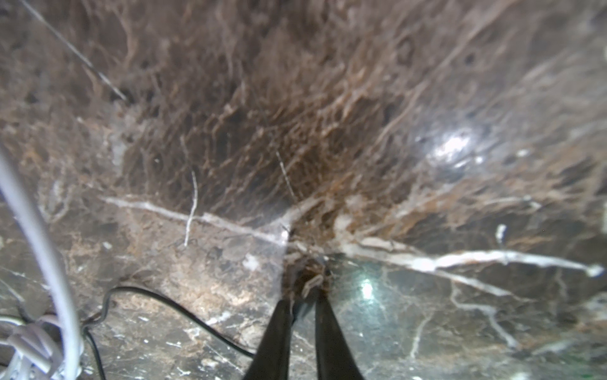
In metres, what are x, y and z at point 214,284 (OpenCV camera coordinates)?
(-0.041, 0.042, 0.100)

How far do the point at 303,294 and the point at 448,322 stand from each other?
0.204 feet

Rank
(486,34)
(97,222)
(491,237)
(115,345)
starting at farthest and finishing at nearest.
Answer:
(115,345) → (97,222) → (491,237) → (486,34)

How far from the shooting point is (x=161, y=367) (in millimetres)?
162

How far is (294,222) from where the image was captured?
7.5 centimetres

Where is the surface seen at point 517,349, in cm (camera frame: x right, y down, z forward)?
(9.4, 6.5, 9.2)

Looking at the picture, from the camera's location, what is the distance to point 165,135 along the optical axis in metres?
0.065

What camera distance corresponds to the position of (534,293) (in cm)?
7.5

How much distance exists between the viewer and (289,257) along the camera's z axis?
0.084m

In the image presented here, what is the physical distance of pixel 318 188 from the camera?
2.63 inches

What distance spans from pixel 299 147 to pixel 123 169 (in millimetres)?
63

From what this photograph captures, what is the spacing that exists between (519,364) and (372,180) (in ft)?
0.382

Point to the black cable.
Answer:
(182, 309)

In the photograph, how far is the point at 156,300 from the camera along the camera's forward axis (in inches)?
4.49

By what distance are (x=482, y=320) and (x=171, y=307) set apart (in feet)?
0.485

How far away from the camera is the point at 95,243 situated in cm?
9.7

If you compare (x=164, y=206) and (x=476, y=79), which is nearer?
(x=476, y=79)

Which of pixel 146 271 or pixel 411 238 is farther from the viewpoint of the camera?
pixel 146 271
